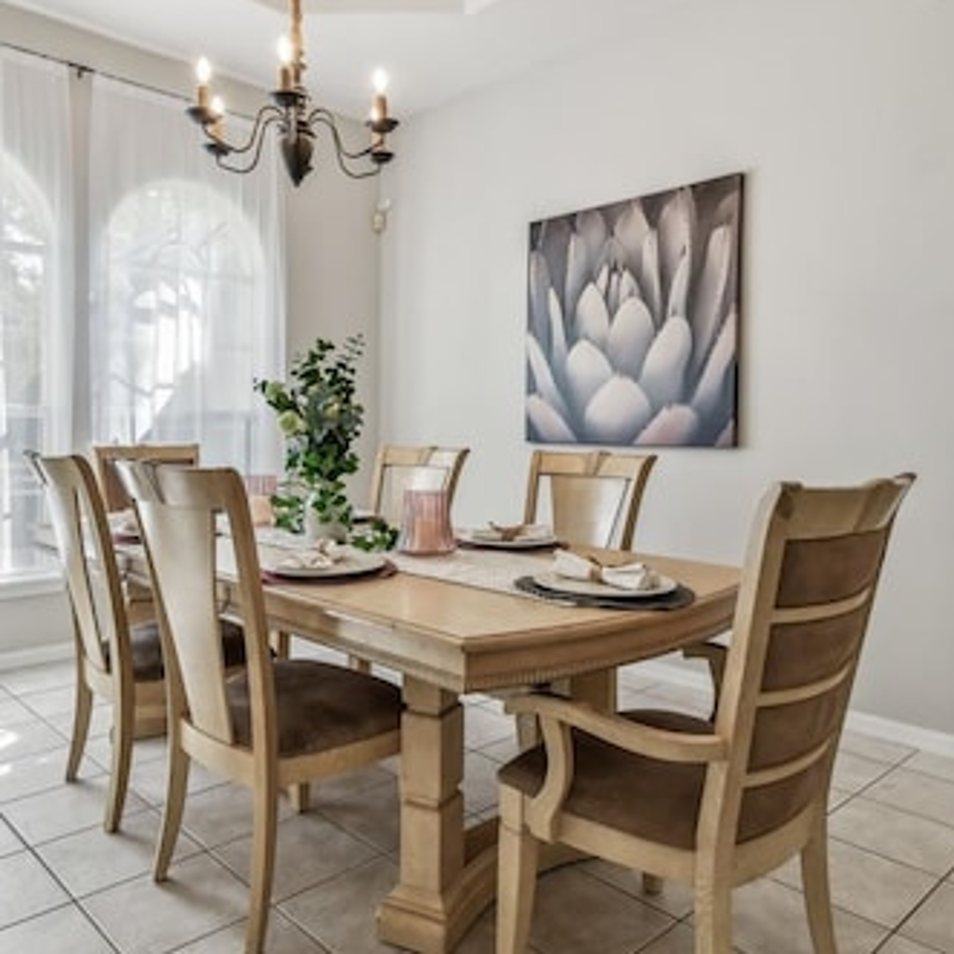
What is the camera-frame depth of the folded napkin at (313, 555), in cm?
199.5
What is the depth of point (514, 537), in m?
2.368
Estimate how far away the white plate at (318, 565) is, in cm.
188.9
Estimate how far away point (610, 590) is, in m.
1.681
